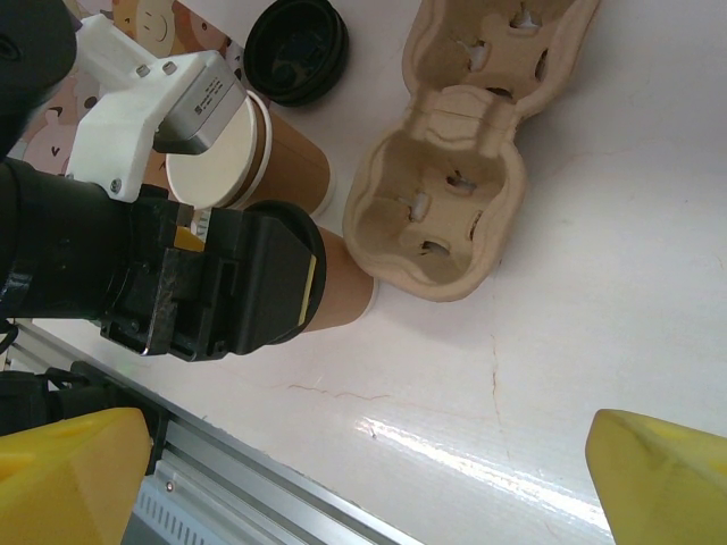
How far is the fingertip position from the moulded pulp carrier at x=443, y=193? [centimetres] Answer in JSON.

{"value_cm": 23.3}

